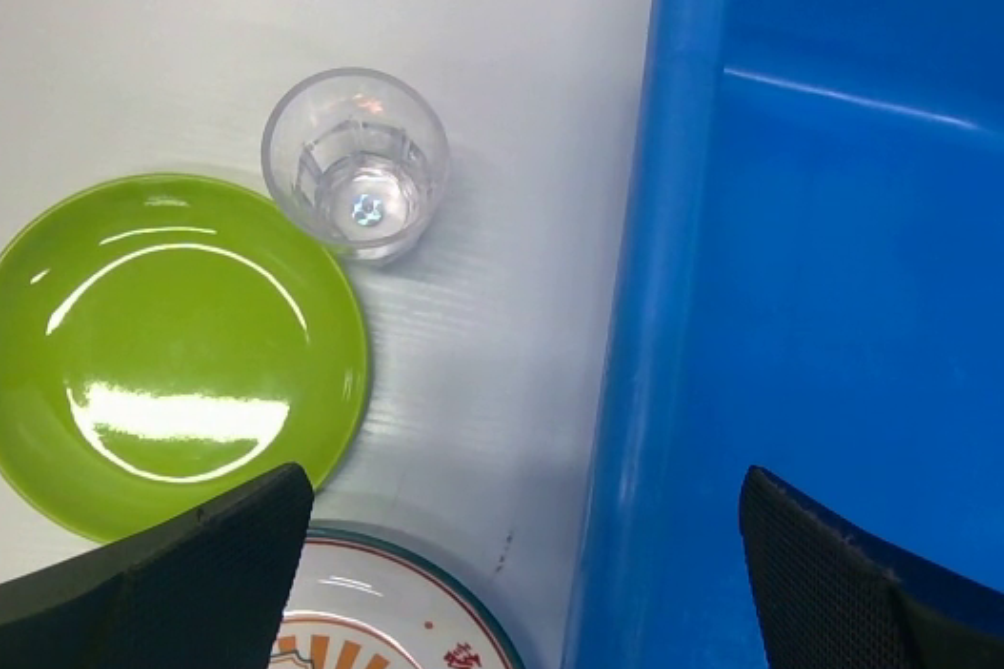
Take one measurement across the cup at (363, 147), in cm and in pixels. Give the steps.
True size ≈ 6.7 cm
Endpoints: (308, 232), (406, 84)
Size in pixels = sqrt((406 - 308)^2 + (232 - 84)^2) = 178 px
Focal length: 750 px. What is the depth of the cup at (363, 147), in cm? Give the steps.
Distance = focal length * true size / size in pixels = 750 * 6.7 / 178 = 28.2 cm
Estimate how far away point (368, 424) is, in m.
0.32
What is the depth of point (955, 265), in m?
0.37
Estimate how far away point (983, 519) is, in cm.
36.8
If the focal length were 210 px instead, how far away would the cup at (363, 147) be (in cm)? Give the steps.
Distance = focal length * true size / size in pixels = 210 * 6.7 / 178 = 7.9 cm
